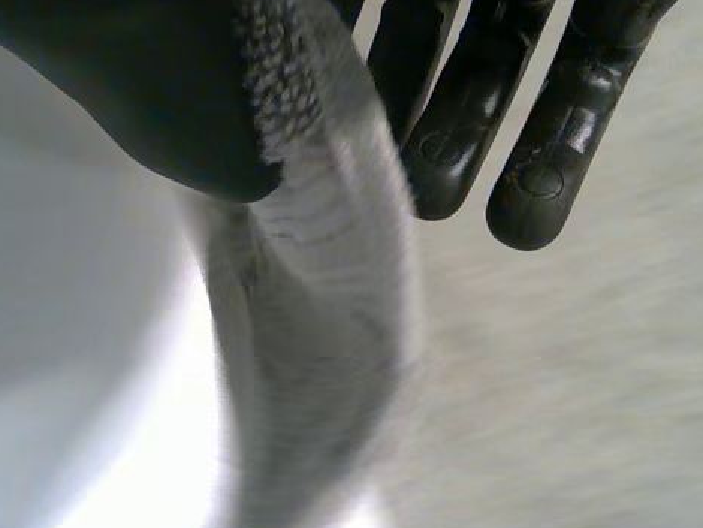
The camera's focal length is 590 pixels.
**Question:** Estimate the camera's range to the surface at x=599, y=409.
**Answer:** 594 mm

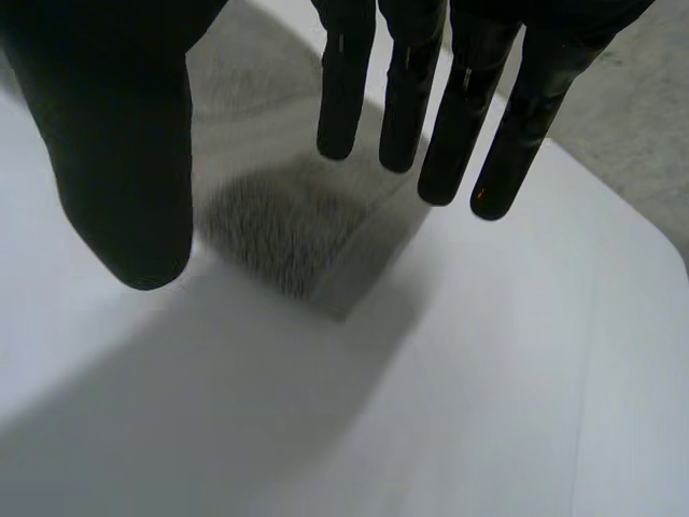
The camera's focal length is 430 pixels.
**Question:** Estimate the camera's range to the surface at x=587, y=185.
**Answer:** 507 mm

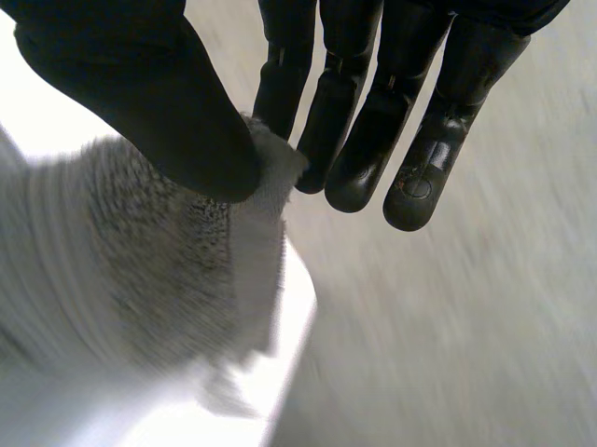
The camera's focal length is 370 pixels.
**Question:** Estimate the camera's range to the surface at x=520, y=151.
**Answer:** 524 mm

